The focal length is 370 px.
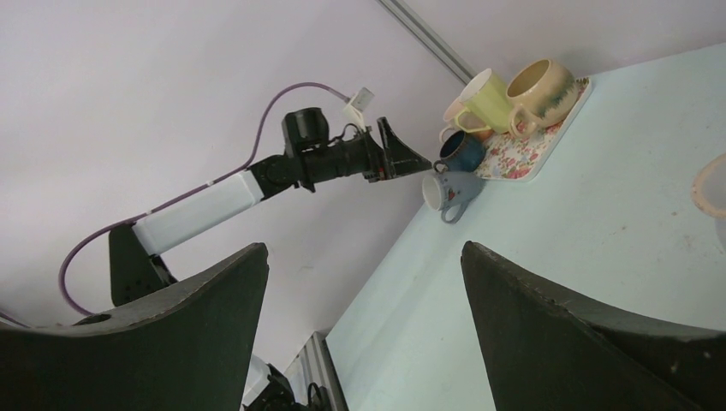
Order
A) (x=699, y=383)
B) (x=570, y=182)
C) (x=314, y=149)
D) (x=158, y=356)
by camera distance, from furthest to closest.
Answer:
(x=314, y=149) → (x=570, y=182) → (x=158, y=356) → (x=699, y=383)

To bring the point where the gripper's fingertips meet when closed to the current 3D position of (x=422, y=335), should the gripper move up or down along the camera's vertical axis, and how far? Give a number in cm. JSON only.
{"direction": "down", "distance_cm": 18.3}

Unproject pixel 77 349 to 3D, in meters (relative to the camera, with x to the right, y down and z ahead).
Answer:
(-0.041, 0.020, 0.051)

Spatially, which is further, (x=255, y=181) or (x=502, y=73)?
(x=502, y=73)

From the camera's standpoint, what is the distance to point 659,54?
52.4cm

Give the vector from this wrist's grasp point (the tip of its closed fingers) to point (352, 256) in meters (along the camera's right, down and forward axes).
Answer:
(-0.033, 0.104, 0.759)

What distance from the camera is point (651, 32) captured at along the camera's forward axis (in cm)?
50.6

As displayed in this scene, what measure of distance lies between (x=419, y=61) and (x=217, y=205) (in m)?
0.598

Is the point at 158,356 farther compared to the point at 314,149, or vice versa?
the point at 314,149

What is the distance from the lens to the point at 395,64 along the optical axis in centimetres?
86.8

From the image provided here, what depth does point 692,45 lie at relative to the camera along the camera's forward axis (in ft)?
1.585

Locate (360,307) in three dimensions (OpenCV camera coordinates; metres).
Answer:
(-0.011, 0.217, 0.795)

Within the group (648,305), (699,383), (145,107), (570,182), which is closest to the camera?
(699,383)

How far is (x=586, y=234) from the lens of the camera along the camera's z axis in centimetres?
43.8

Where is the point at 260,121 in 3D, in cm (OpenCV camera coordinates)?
(-23.2, -18.9, 80.8)

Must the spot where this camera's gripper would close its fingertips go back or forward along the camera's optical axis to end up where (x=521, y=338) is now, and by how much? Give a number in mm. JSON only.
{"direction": "back", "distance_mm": 55}

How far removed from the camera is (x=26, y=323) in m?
0.750

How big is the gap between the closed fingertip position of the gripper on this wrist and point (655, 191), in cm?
40.6

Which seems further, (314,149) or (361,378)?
(361,378)

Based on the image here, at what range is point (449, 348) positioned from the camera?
19.98 inches

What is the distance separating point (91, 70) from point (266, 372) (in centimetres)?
66.5

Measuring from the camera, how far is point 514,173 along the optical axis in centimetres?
62.9

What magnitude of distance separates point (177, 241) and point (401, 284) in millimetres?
403

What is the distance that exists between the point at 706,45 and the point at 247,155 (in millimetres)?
783

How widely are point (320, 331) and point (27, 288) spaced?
0.617m

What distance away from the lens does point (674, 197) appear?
0.377m

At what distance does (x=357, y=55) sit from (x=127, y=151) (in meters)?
0.532
